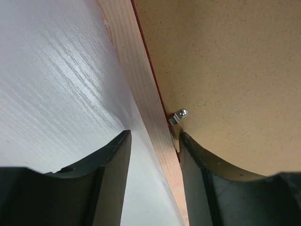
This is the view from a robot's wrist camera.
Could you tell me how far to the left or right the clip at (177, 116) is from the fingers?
right 0.7 in
